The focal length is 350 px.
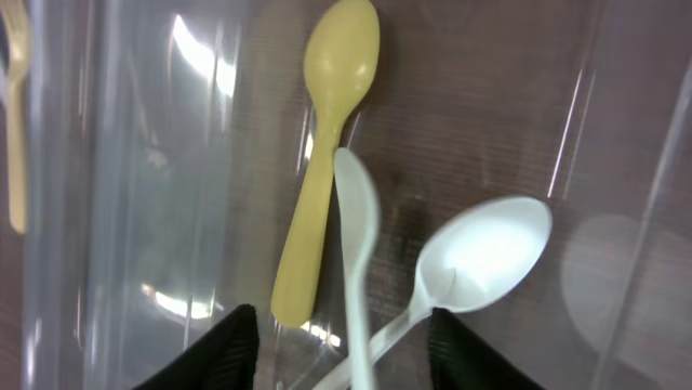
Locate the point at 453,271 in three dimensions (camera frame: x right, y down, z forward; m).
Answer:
(0.043, 0.030, 0.137)

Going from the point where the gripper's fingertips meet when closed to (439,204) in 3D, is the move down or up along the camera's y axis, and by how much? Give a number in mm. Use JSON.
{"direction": "up", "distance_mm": 30}

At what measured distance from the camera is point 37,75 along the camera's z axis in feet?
0.77

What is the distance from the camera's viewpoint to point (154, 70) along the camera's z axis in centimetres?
20.4

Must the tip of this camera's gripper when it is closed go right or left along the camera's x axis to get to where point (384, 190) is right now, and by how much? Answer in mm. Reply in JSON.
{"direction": "right", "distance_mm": 20}

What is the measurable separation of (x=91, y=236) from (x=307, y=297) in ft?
0.53

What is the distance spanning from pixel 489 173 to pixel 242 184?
0.12 meters

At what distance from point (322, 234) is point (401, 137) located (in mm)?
60

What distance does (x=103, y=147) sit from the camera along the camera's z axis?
0.723 ft

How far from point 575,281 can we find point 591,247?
15mm

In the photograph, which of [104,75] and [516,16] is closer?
[516,16]

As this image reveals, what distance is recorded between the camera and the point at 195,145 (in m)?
0.20

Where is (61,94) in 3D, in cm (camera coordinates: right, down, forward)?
(-18.6, -6.5, 22.9)

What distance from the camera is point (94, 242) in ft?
0.75

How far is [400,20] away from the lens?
6.23 inches

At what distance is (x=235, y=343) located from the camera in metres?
0.07

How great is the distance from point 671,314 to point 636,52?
0.335ft

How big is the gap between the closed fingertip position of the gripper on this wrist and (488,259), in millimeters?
68

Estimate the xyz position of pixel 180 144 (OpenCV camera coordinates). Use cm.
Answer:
(-9.4, -2.8, 20.2)

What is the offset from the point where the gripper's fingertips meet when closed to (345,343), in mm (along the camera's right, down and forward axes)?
(1, 41, 83)

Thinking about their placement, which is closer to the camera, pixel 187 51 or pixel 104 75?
pixel 187 51

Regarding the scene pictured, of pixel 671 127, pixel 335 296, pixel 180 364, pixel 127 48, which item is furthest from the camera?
pixel 127 48

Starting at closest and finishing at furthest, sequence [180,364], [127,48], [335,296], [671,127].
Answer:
[180,364] < [671,127] < [335,296] < [127,48]

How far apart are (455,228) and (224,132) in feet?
0.43

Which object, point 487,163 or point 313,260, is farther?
point 313,260

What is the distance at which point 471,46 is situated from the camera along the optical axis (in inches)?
5.91

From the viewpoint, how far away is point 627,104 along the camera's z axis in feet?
0.44
